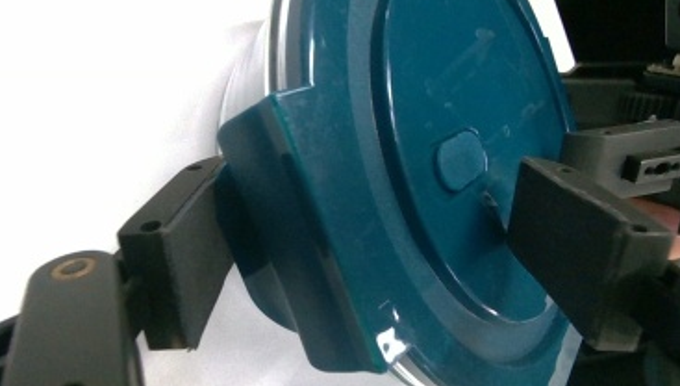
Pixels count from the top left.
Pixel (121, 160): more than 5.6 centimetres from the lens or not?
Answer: yes
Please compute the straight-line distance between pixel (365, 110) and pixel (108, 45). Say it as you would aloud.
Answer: eight centimetres
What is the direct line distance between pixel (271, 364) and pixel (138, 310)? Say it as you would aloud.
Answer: seven centimetres
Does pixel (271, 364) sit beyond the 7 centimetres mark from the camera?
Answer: yes
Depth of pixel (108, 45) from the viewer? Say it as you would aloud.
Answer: eleven centimetres
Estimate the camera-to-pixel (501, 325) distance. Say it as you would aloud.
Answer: nine centimetres
